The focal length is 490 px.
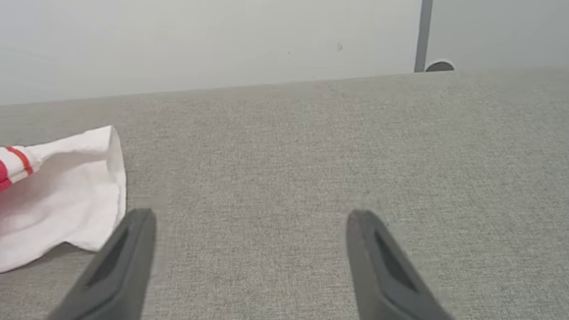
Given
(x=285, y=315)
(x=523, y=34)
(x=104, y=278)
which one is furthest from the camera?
(x=523, y=34)

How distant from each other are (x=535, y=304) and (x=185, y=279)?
0.170m

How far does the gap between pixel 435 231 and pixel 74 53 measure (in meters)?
0.537

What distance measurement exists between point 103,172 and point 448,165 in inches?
8.75

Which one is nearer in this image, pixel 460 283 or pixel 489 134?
pixel 460 283

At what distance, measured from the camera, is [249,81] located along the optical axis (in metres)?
0.665

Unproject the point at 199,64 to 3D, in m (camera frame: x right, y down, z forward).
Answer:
(-0.114, -0.128, 0.646)

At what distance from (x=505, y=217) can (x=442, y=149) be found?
0.231 feet

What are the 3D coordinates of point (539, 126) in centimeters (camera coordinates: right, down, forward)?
(18.3, -2.4, 36.5)

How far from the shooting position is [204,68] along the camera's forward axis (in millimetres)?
650

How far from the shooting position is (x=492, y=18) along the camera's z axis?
69.1cm

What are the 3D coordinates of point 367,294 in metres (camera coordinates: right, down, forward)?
(0.015, 0.025, 0.090)

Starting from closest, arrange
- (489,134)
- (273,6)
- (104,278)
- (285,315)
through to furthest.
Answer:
1. (104,278)
2. (285,315)
3. (489,134)
4. (273,6)

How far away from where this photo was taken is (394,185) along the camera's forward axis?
1.002ft

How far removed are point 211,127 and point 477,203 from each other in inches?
7.71

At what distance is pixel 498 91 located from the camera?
42.1cm

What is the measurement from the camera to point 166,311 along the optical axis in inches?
9.13

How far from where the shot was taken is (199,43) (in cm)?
63.0

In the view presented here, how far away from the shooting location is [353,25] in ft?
2.068

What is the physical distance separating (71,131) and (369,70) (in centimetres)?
41.3

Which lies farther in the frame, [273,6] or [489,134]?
[273,6]

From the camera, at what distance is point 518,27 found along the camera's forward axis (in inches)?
27.55
